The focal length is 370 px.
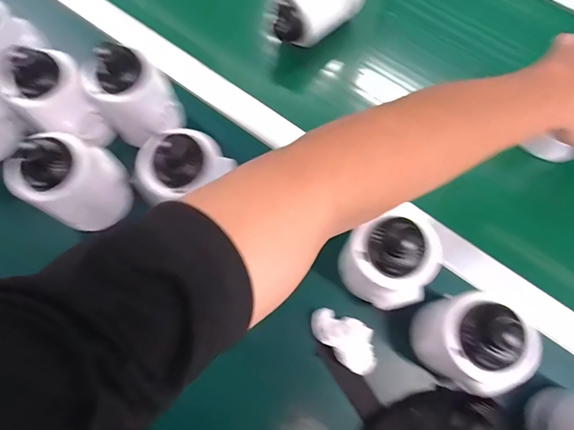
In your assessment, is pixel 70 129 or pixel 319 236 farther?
pixel 70 129

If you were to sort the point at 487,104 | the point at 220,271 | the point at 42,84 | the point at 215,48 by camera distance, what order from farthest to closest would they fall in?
the point at 215,48 > the point at 42,84 > the point at 487,104 > the point at 220,271

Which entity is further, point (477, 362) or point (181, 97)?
point (181, 97)

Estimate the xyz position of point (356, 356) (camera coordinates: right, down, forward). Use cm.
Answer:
(6.9, 14.1, 35.4)

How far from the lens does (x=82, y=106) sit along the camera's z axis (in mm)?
418

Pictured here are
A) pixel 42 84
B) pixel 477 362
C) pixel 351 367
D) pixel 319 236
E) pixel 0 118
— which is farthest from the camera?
pixel 0 118

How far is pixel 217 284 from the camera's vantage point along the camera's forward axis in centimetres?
13.8

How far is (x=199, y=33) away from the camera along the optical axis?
1.169 metres

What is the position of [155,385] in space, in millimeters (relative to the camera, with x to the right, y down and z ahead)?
(-50, 66, 138)

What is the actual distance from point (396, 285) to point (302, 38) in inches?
13.91

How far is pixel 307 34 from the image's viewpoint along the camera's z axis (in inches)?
19.54

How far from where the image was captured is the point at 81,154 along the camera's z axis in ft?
1.224

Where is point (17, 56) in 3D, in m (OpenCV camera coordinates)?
(-0.264, -0.155, 0.375)

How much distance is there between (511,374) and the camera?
0.292m

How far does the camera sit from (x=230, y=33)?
3.828ft

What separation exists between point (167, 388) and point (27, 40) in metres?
0.527

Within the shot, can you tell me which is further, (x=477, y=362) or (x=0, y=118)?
(x=0, y=118)

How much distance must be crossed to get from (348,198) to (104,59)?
0.321 metres

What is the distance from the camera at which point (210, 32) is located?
1.166m

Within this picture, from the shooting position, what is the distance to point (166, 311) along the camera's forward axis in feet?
0.448

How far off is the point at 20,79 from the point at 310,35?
13.29 inches

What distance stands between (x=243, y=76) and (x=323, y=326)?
106.6 cm

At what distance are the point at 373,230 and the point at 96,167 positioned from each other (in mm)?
282
